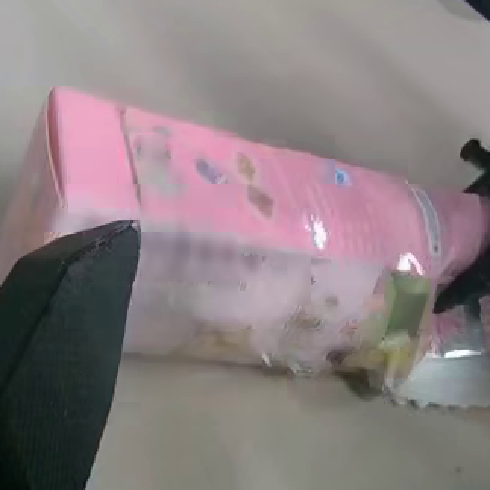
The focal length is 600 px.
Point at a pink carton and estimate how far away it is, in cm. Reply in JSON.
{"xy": [275, 249], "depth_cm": 17.4}
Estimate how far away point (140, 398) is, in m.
0.19
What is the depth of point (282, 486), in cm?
18.8
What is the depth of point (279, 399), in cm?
21.1
